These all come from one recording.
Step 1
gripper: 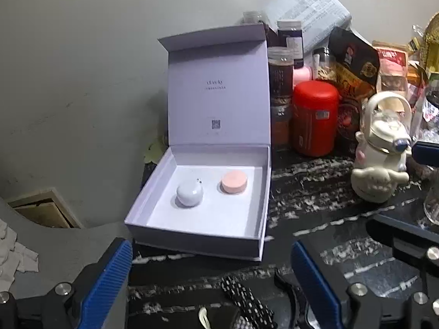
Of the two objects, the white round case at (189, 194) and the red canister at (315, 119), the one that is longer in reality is the red canister.
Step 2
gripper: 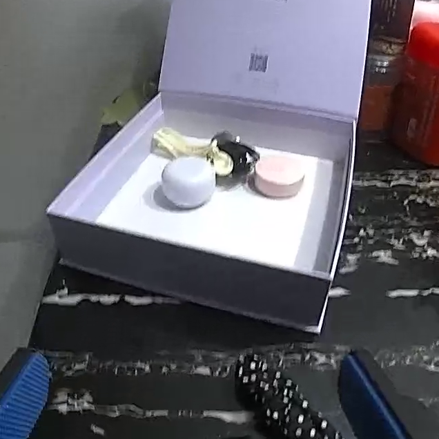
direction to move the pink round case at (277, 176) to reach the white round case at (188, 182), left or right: left
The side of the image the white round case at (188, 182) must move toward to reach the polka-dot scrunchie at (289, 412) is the right.
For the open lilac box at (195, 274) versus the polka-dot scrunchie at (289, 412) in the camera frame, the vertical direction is up.
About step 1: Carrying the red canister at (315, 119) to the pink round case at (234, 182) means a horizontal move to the left in the frame.
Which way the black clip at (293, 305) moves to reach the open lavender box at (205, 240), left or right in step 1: left.
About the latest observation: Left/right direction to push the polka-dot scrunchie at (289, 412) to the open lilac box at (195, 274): left.
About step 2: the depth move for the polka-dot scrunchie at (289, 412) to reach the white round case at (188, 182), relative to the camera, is farther
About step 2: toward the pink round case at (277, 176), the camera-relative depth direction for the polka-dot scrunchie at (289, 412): farther
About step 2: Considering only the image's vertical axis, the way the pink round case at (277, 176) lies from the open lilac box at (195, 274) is up.
